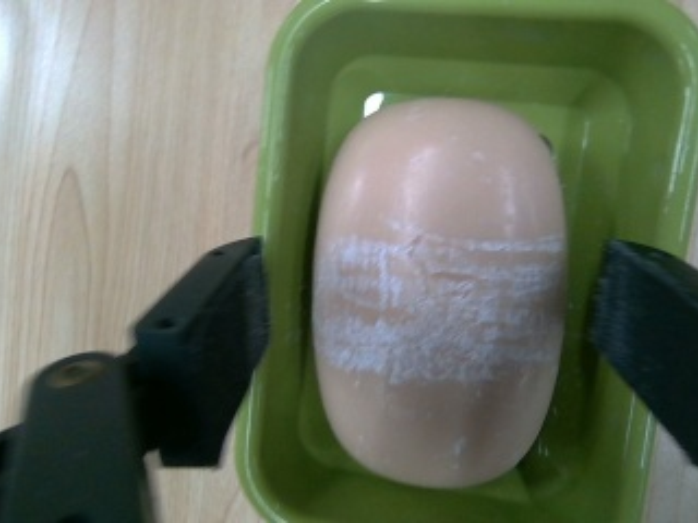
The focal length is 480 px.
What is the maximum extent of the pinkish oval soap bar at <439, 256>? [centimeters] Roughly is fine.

It measures roughly 7 cm.

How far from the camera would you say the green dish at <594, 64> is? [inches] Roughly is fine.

Roughly 4 in from the viewpoint.

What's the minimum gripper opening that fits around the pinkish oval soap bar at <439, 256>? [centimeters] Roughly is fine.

Probably around 5 cm.

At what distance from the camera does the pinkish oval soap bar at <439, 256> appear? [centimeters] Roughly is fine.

8 cm.

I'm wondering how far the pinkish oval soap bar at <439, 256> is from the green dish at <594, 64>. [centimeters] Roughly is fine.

Estimated: 6 cm.

